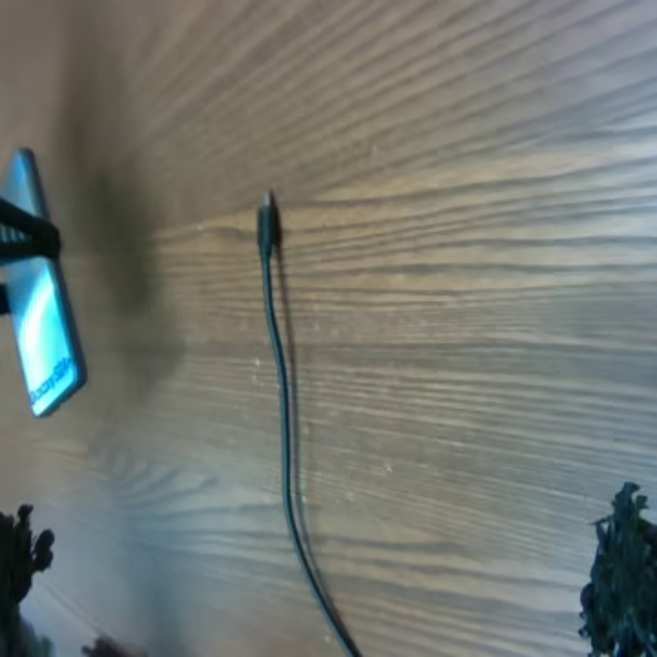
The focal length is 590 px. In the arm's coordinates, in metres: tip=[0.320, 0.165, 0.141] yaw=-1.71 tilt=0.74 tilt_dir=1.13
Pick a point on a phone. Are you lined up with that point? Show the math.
Phone: pixel (52, 358)
Where the gripper would land if lowered straight down: (606, 353)
Offset right in the image ≈ -0.277 m
Offset up in the image ≈ -0.042 m
Image right, in the arm's axes = (cos(yaw), sin(yaw)) = (cos(-1.71), sin(-1.71)) = (-0.139, -0.990)
Image up, in the arm's axes = (-sin(yaw), cos(yaw)) = (0.990, -0.139)
Move = offset right × image right + offset up × image up = -0.277 × (-0.139, -0.990) + (-0.042) × (0.990, -0.139) = (-0.003, 0.280) m
Target = tip + move = (0.320, 0.165) + (-0.003, 0.280) = (0.317, 0.445) m
Length of the move = √((-0.003)² + 0.280²) = 0.280 m
Lined up (within 0.02 m)? 0.280 ≥ 0.02, so no
